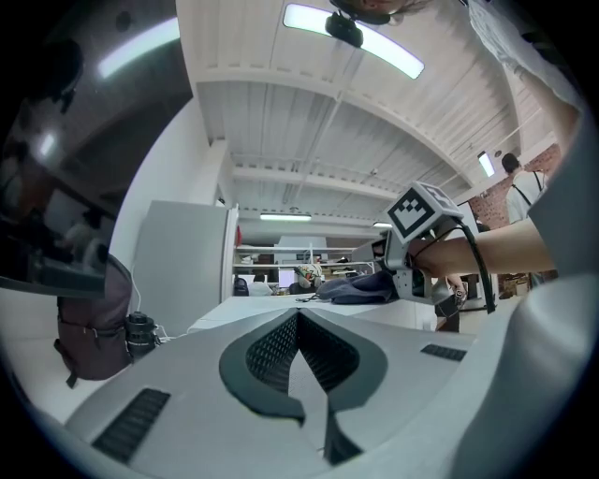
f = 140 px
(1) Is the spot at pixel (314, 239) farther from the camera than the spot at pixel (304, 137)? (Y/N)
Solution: Y
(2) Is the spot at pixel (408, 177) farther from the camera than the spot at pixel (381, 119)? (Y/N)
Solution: Y
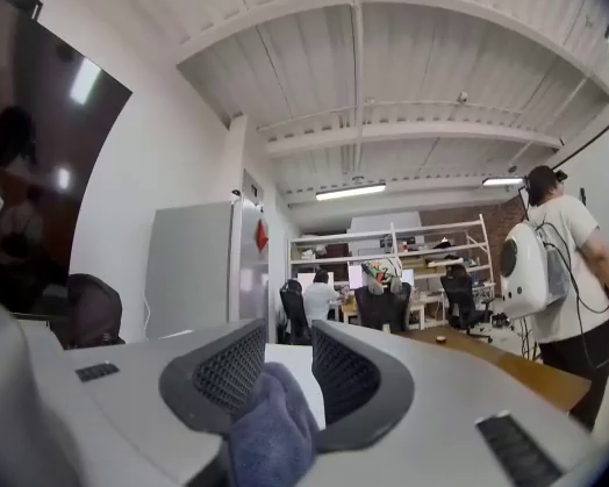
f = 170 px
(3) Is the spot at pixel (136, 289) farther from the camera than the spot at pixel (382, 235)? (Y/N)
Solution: N
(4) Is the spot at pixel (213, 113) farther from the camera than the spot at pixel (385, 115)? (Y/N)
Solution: N
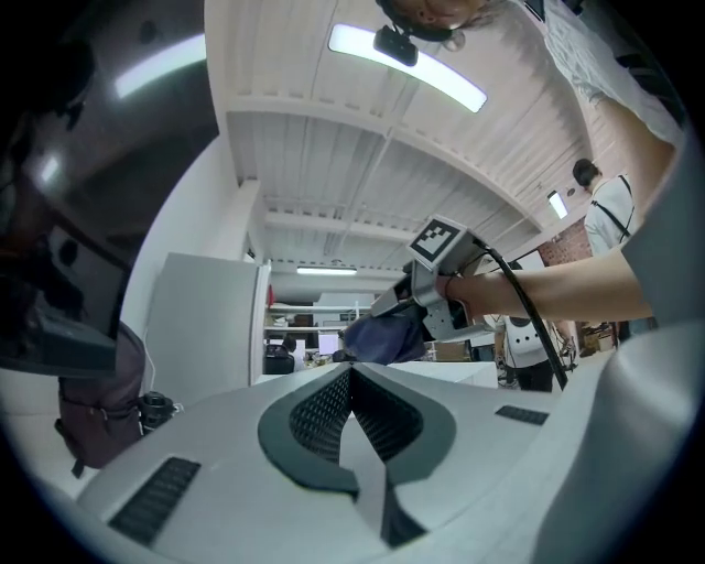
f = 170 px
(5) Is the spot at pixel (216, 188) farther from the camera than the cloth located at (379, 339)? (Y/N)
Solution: Y
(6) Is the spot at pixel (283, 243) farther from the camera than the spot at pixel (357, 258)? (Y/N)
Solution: N
